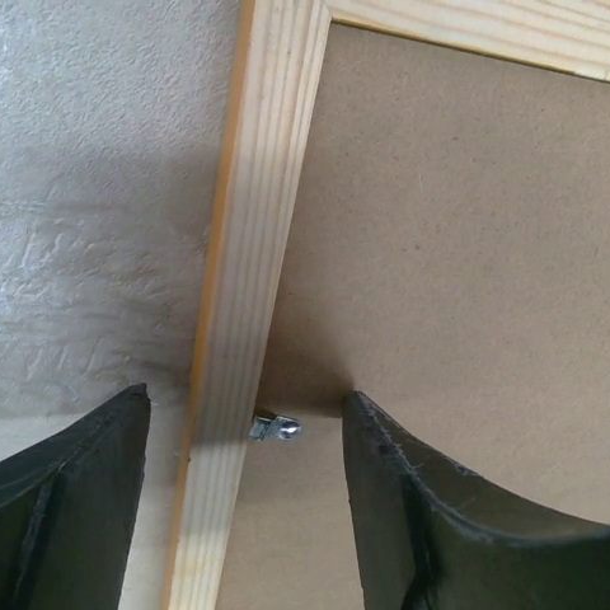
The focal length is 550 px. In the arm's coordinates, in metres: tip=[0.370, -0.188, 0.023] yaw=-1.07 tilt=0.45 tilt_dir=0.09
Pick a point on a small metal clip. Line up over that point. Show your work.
Small metal clip: at (272, 426)
Where the gripper would land: (246, 399)
Error right in the picture ≈ 0.007 m
Error up in the picture ≈ -0.010 m
Picture right, in the arm's axes = (cos(yaw), sin(yaw)) = (cos(-1.07), sin(-1.07)) = (0.480, -0.877)
Picture up, in the arm's axes = (-sin(yaw), cos(yaw)) = (0.877, 0.480)
Move = error right * picture right + error up * picture up = 0.007 * (0.480, -0.877) + (-0.010) * (0.877, 0.480) = (-0.005, -0.011) m
Goal = tip + move = (0.370, -0.188) + (-0.005, -0.011) = (0.365, -0.199) m
Distance to move = sqrt((-0.005)^2 + (-0.011)^2) = 0.012 m
Lined up to begin with (within 0.02 m)? 0.012 < 0.02, so yes
